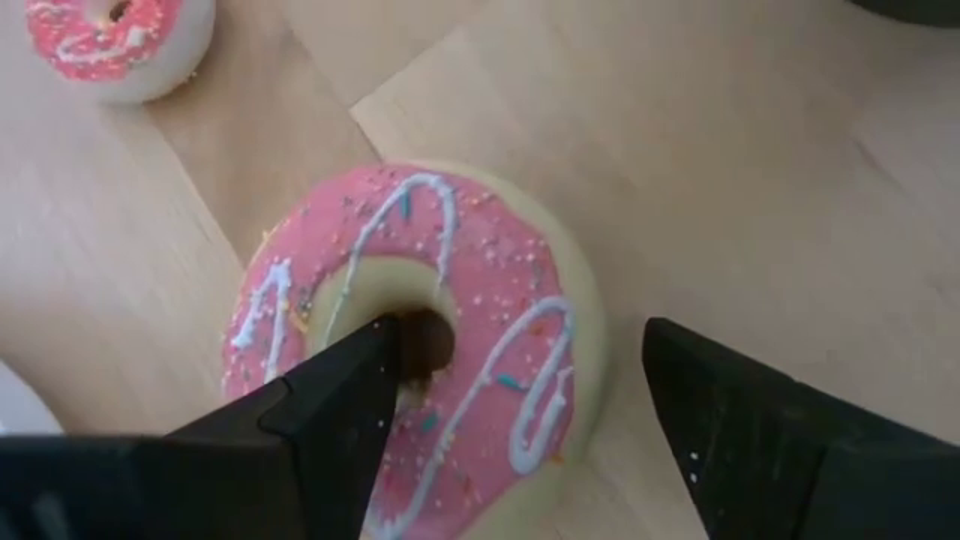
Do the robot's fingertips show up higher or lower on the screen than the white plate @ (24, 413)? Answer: higher
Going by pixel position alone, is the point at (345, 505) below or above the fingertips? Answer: below
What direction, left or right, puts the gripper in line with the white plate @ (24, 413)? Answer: left
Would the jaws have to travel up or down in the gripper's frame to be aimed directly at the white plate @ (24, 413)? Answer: down
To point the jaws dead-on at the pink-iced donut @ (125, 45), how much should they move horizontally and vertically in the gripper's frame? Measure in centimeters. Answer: 10.3 centimeters to the left, then 6.7 centimeters up
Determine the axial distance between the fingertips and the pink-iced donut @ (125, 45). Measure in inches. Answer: 1.7 inches
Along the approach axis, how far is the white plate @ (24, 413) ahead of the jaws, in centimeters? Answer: 0.6 centimeters
